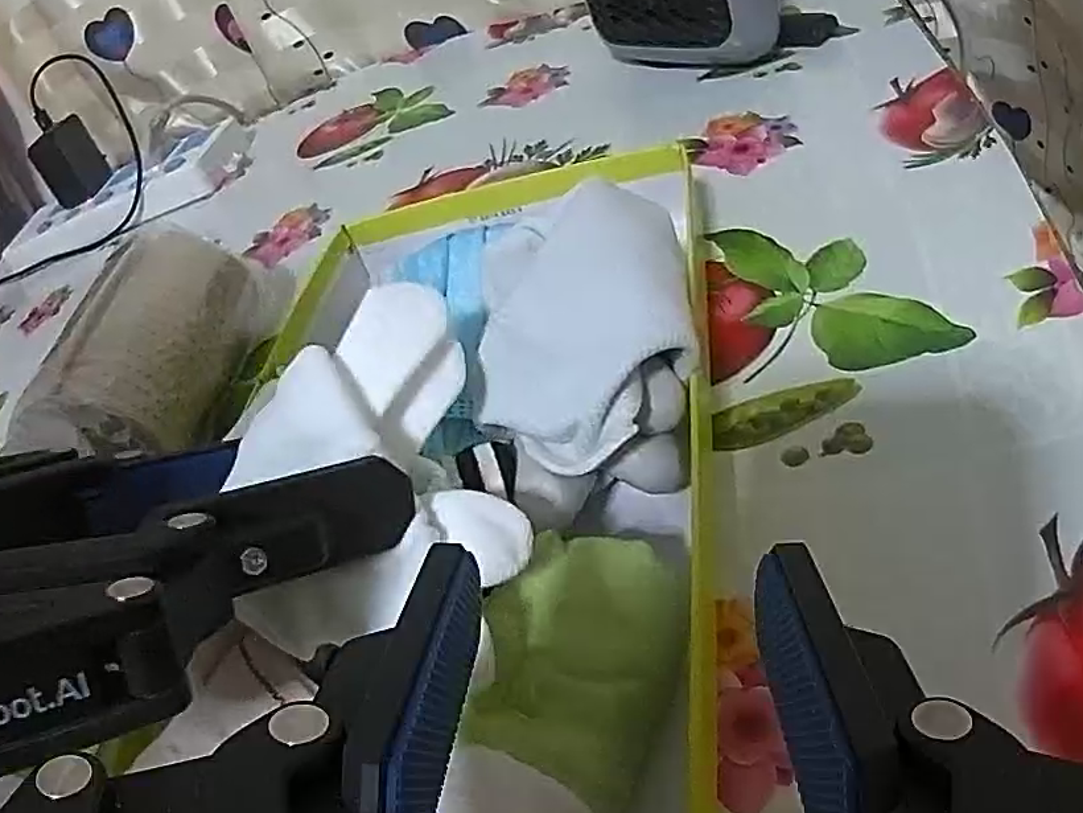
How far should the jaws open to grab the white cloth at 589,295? The span of the white cloth at 589,295 from edge to edge is 5.0 centimetres.
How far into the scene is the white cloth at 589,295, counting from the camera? The white cloth at 589,295 lies at roughly 19.5 centimetres from the camera.
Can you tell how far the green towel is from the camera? Seen from the camera, the green towel lies at a depth of 16.5 centimetres.
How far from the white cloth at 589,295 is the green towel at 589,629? A straight line from the green towel at 589,629 to the white cloth at 589,295 would be 7.8 centimetres long.
